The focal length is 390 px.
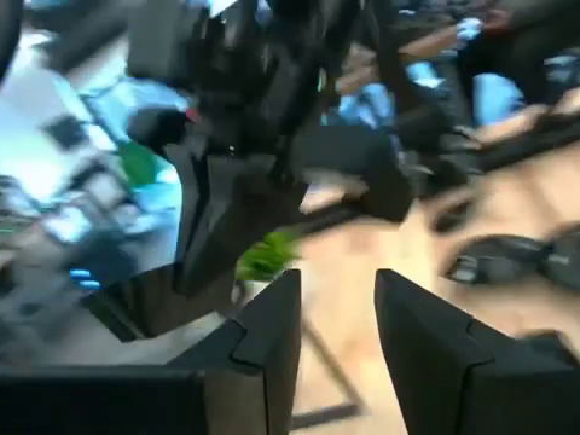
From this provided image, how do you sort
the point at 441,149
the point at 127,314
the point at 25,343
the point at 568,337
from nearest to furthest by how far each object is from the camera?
the point at 127,314 → the point at 568,337 → the point at 441,149 → the point at 25,343

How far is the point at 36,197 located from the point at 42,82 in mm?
1158

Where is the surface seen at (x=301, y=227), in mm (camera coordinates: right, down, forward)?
(24, 21, 794)

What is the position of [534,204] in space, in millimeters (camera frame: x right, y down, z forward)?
(335, -17, 520)

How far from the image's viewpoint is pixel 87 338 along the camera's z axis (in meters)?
3.082

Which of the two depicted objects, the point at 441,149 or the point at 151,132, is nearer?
the point at 151,132

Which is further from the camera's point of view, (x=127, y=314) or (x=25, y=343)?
(x=25, y=343)

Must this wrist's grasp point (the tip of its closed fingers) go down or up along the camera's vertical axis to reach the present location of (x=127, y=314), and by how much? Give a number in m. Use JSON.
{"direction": "down", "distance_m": 0.028}

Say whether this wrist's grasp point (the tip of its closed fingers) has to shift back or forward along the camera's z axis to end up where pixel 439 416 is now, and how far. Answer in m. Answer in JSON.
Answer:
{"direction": "back", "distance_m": 0.042}

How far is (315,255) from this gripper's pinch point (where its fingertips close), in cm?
59.7

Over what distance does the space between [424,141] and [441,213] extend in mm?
120

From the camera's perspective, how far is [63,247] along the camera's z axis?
11.486 feet

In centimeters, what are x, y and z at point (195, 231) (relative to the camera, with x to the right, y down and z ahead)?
(-5.0, 0.7, 20.8)

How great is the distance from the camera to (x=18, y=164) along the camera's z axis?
3.754m

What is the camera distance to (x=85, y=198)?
3767 mm

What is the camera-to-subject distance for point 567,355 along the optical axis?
31.9 centimetres

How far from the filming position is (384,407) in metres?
0.390

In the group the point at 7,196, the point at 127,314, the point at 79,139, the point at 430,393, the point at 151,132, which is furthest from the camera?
the point at 79,139

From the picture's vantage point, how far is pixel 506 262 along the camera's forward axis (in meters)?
0.429

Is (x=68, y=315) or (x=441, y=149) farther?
(x=68, y=315)

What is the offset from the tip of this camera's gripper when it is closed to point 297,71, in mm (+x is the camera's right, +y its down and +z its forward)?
(-10, -95, 92)

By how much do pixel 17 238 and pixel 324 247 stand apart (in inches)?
136.70

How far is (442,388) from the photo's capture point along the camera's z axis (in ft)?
0.213

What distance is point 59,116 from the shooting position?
394.0cm

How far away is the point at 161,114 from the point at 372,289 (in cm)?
40.0

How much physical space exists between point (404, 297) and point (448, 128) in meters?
0.610

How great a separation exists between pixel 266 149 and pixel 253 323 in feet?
0.469
